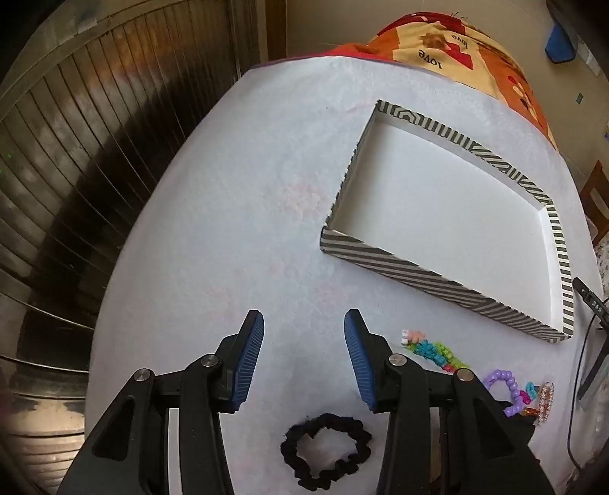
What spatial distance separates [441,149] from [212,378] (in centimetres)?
35.2

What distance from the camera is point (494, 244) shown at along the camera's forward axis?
20.2cm

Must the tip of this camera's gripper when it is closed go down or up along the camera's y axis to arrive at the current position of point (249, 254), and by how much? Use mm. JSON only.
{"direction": "up", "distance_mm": 35}

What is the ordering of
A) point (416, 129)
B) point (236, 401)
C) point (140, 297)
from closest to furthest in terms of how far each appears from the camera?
point (236, 401), point (140, 297), point (416, 129)

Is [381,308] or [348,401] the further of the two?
[381,308]

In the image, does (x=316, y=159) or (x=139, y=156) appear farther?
(x=139, y=156)

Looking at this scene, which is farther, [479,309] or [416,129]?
[416,129]

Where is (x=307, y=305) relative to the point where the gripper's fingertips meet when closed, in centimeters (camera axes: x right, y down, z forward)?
(0.2, 0.3, 4.2)

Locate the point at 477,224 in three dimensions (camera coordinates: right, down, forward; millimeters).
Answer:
(197, -35, 212)

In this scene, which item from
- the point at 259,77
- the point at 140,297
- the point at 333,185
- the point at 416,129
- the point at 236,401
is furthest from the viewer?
the point at 259,77

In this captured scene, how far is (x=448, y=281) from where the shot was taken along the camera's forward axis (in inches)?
5.78

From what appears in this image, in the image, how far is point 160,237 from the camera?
0.631 feet

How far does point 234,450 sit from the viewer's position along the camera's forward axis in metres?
0.122

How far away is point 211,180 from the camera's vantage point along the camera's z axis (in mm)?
221

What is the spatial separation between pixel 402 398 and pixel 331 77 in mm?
391

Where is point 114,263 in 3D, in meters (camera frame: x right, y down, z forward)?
(-0.297, 0.013, 0.276)

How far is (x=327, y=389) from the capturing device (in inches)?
5.78

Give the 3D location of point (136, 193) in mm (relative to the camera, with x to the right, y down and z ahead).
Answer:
(-268, -99, 293)

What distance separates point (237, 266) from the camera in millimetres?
184

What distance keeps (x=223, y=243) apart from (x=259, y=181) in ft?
0.240

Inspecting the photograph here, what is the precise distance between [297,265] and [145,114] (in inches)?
13.29

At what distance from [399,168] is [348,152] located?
2.38 inches

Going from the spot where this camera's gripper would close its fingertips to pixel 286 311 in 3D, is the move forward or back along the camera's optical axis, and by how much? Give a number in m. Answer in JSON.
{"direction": "forward", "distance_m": 0.040}

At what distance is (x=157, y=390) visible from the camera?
0.201ft

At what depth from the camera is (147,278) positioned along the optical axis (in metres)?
0.175

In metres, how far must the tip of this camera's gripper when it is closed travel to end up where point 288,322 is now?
0.041

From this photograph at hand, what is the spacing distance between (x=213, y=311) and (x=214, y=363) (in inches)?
4.02
